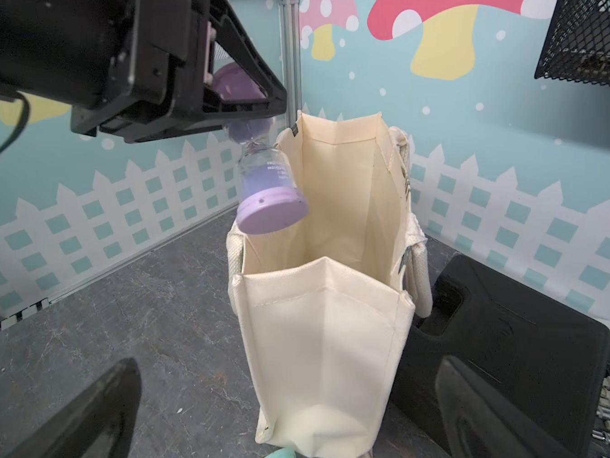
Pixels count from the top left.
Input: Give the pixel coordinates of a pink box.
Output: not in frame
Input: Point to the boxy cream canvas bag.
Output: [322, 344]
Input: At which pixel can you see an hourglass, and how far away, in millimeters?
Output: [270, 189], 184 mm
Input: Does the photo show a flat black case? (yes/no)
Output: yes
